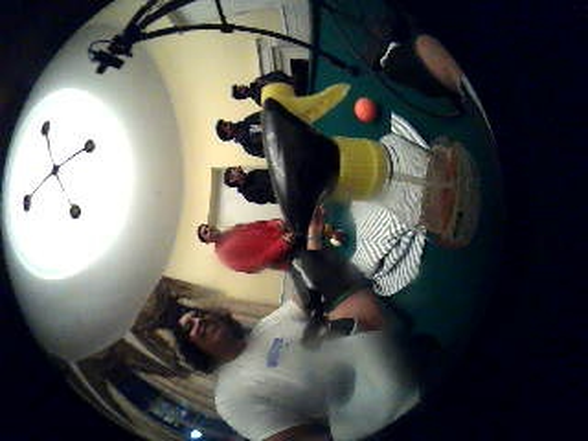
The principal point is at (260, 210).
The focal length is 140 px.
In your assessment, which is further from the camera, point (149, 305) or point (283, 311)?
point (149, 305)

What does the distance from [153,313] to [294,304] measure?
10.147 feet

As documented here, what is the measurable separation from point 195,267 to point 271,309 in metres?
1.828

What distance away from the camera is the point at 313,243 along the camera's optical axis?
558 millimetres

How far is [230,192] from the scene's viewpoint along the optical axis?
11.188 ft

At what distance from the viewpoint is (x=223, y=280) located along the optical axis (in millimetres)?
2680

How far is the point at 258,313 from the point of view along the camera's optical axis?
6.928 ft

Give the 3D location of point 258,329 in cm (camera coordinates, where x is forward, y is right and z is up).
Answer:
(52.4, -1.3, -54.1)

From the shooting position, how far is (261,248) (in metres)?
1.173

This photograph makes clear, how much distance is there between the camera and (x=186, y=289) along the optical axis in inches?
97.86

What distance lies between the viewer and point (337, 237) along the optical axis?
1.399 feet

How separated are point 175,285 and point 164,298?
1.217 ft

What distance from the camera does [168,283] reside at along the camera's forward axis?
2516 millimetres

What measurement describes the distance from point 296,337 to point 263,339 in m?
0.136

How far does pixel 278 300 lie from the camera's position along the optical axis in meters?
2.374

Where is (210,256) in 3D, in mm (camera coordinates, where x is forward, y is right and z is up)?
(2912, -1098, -988)

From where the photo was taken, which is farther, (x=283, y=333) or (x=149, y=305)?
(x=149, y=305)

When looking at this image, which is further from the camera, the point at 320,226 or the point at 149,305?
the point at 149,305

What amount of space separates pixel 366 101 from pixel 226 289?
10.257ft

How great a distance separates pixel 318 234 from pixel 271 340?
0.484 m

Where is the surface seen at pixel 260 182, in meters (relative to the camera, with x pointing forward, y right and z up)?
(1.518, -0.010, 0.304)
